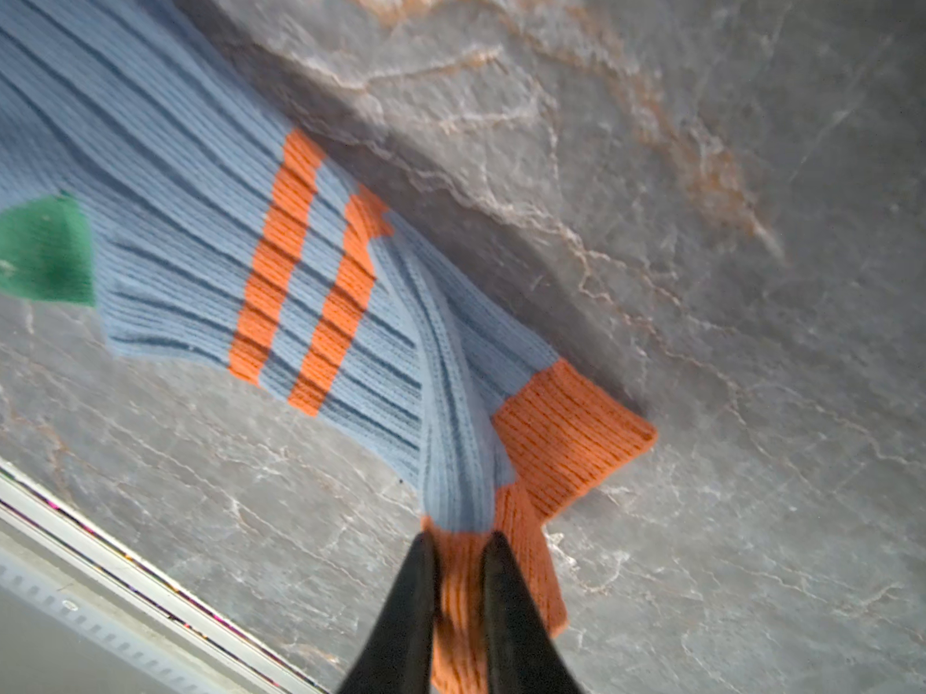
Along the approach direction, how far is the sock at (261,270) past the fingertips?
Approx. 40 millimeters.
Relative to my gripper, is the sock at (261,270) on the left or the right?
Left.
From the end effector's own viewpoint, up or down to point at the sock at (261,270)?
Up.
